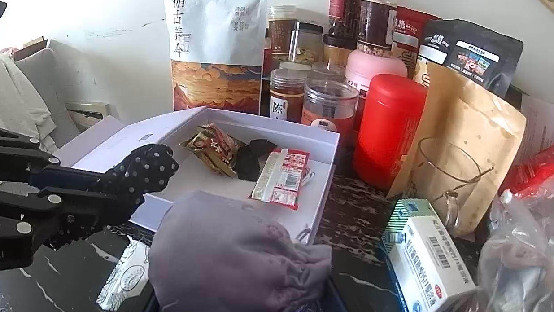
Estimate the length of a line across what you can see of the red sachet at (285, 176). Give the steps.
Real size ≈ 5.4 cm
Endpoints: (261, 171), (302, 181)
Size in the image = √((302 - 261)² + (181 - 171)²) = 42 px
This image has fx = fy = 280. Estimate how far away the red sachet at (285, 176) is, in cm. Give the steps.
Depth = focal length × real size / size in the image = 280 × 5.4 / 42 = 36.0 cm
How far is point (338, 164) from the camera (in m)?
0.42
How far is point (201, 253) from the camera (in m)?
0.09
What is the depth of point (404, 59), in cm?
40.0
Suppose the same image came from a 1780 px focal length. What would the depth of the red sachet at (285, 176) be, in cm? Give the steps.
Depth = focal length × real size / size in the image = 1780 × 5.4 / 42 = 228.9 cm
